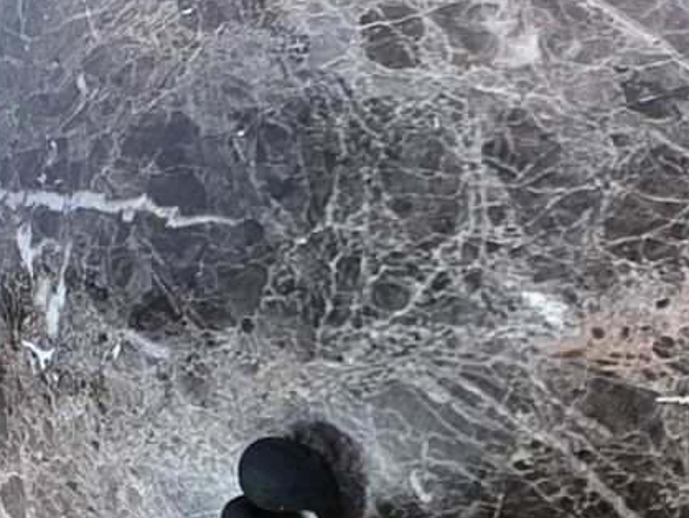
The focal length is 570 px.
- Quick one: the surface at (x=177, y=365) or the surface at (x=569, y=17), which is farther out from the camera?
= surface at (x=177, y=365)
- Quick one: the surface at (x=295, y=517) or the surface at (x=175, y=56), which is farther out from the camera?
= surface at (x=175, y=56)
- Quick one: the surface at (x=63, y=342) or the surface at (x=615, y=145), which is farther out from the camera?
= surface at (x=63, y=342)
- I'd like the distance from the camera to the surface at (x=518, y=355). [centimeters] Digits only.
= 9.5
